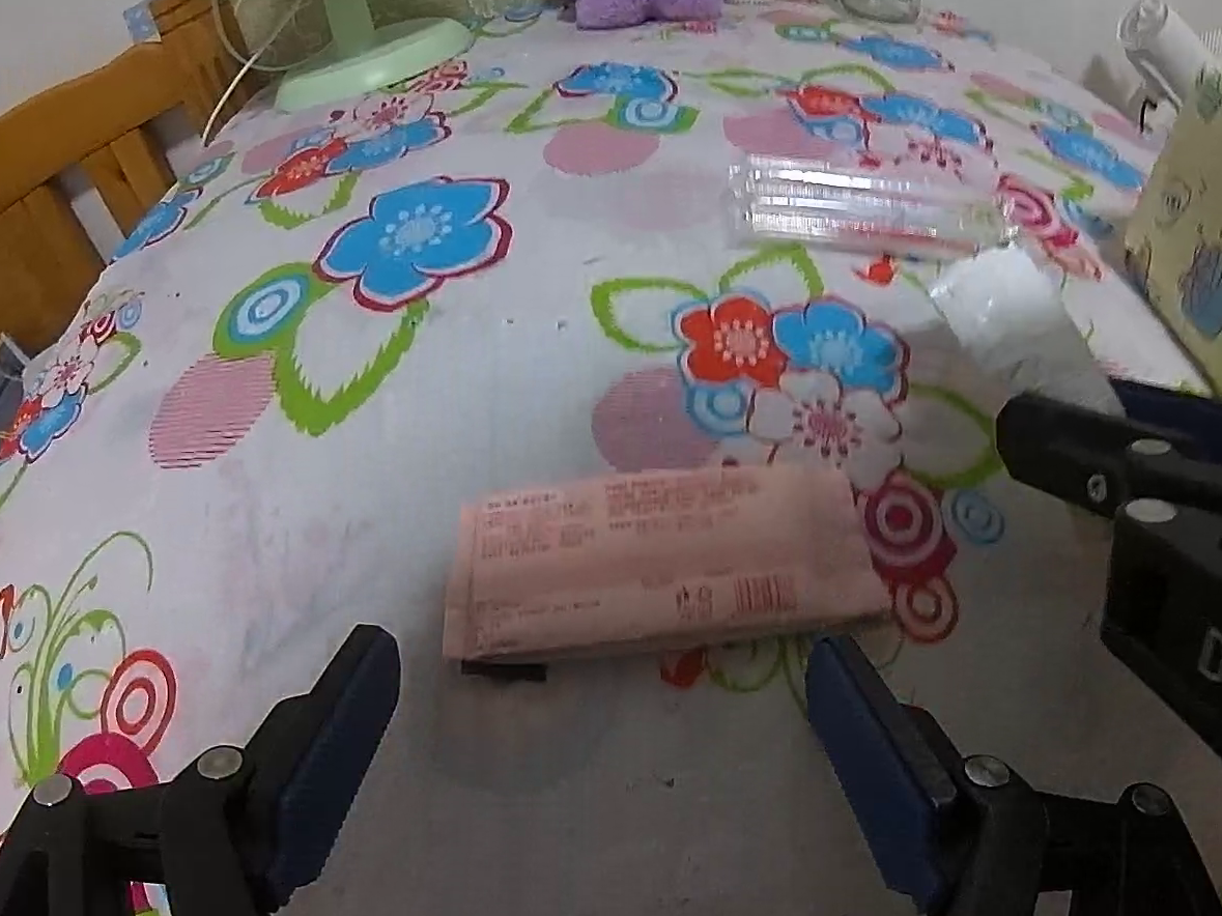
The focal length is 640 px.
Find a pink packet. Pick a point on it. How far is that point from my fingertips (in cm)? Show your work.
Where the fingertips would meet: pixel (597, 632), depth ≈ 13.1 cm
Pink packet: pixel (721, 553), depth ≈ 13.0 cm
Ahead = object depth - fingertip depth = 13.0 - 13.1 = -0.1 cm
Right of the fingertips ≈ 2.6 cm
Down from the fingertips ≈ -1.7 cm
Distance = sqrt(ahead^2 + right^2 + down^2) = sqrt((-0.1)^2 + 2.6^2 + (-1.7)^2) = 3.1 cm
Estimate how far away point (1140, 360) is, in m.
0.16
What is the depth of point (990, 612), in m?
0.12
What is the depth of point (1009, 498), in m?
0.14
